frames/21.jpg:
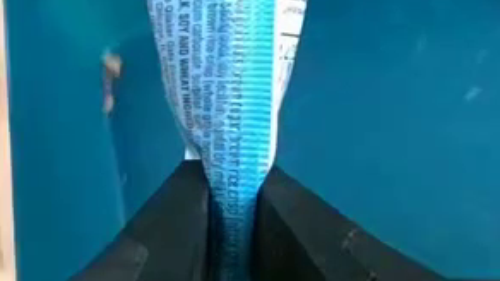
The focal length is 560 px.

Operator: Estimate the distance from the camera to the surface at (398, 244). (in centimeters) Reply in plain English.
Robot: That's 18.9 cm.
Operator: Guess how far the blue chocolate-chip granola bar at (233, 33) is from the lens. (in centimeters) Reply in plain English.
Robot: It's about 8.7 cm away.
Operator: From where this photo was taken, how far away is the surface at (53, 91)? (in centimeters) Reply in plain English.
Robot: The camera is 17.9 cm from the surface at (53, 91).
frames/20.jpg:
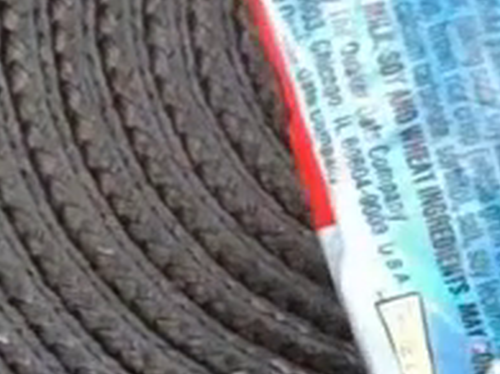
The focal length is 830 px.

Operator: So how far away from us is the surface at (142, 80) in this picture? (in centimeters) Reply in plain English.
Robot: Looks like 10.6 cm.
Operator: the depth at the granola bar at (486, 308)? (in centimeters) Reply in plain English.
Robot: Looks like 8.4 cm.
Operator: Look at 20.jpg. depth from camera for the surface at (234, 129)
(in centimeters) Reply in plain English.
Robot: The depth is 10.5 cm.
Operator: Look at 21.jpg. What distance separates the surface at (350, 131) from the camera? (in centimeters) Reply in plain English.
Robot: 20.7 cm.
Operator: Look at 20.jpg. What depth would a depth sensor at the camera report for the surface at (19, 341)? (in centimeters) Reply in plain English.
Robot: The surface at (19, 341) sits about 10.5 cm away.
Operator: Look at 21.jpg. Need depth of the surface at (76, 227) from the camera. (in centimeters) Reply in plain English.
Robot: Depth: 16.6 cm.
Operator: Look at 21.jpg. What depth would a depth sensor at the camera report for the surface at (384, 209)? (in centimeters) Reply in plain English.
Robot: It's 19.4 cm away.
